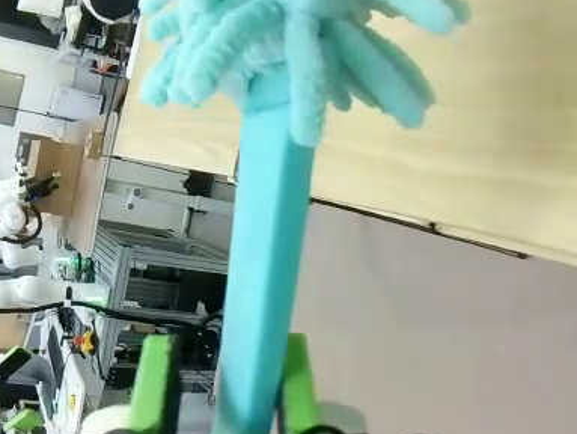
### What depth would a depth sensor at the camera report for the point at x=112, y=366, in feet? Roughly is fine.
8 ft

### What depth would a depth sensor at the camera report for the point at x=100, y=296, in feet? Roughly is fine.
7 ft

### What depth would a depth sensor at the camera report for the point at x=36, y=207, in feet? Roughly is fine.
8 ft

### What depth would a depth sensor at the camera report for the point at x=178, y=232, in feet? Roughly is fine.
11 ft

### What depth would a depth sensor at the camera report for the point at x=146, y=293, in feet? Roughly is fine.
9 ft

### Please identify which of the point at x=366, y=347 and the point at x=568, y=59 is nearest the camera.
the point at x=568, y=59

